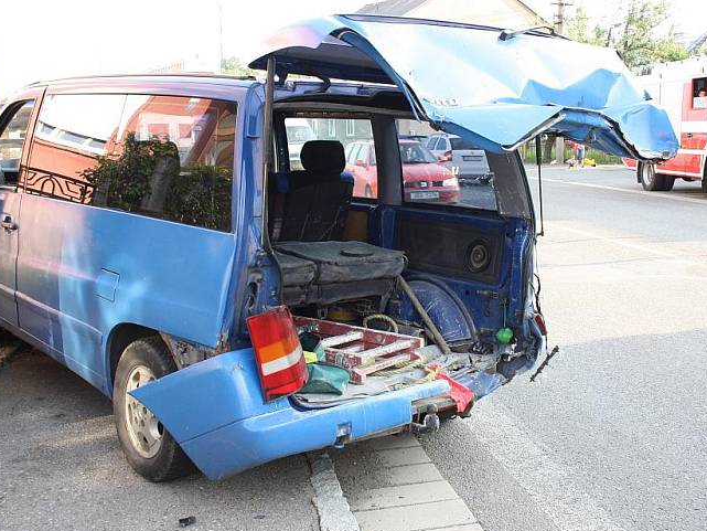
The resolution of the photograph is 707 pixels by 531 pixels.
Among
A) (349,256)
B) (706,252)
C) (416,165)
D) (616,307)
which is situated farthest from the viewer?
(706,252)

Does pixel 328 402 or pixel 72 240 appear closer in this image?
pixel 328 402

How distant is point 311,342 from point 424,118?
4.60ft

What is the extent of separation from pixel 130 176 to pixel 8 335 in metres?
2.93

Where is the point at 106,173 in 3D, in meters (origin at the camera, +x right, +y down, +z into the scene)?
(-1.27, -0.47, 4.70)

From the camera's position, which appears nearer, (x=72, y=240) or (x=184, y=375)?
(x=184, y=375)

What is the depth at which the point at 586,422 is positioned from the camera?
5241 millimetres

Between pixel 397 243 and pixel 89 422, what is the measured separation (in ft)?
6.97

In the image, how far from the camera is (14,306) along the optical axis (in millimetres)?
5661

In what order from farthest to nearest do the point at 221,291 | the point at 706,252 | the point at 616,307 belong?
1. the point at 706,252
2. the point at 616,307
3. the point at 221,291

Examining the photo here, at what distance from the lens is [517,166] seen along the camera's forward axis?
503 centimetres

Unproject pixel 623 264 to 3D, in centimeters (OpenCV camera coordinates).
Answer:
(318, -1, 1063)

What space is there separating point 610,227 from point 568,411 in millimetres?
9272

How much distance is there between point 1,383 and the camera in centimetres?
597

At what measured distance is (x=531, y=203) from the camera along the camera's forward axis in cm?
505

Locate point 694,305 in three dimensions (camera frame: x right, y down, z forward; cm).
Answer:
(313, 37, 829)

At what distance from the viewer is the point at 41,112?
5520mm

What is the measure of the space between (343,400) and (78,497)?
4.36ft

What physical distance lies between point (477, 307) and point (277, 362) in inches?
70.0

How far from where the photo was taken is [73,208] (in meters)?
4.92

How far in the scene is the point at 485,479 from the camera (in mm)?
4448

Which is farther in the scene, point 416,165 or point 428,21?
point 416,165

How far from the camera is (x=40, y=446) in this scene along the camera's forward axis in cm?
486
